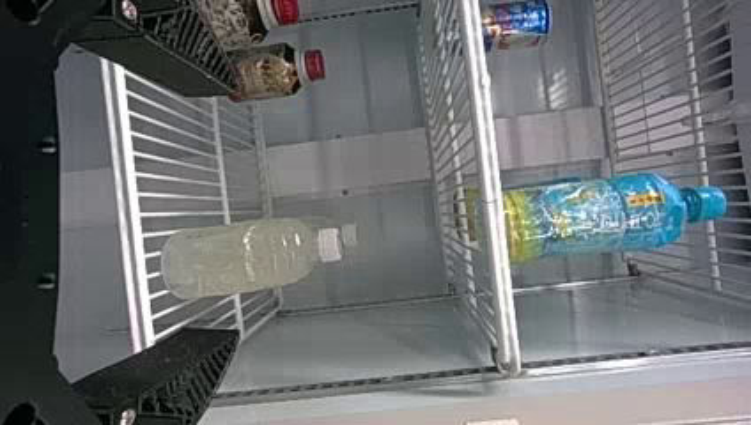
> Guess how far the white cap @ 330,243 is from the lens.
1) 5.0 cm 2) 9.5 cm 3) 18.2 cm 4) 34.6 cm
4
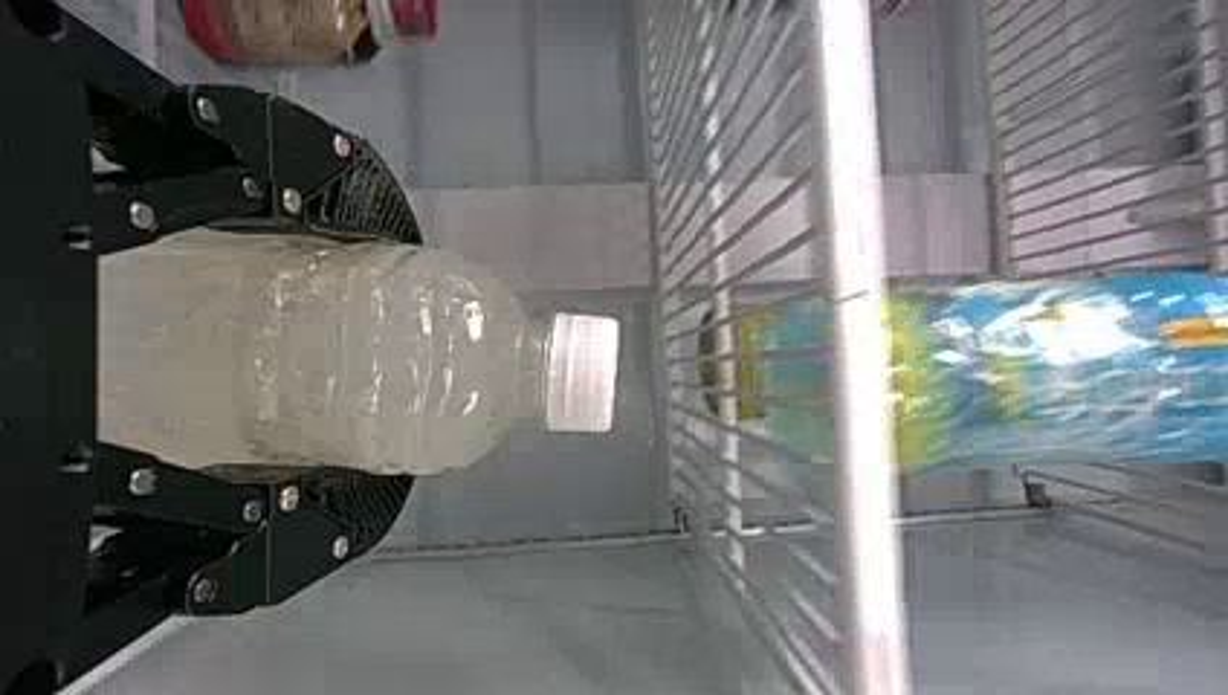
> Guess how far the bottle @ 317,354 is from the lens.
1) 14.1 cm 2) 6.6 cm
1
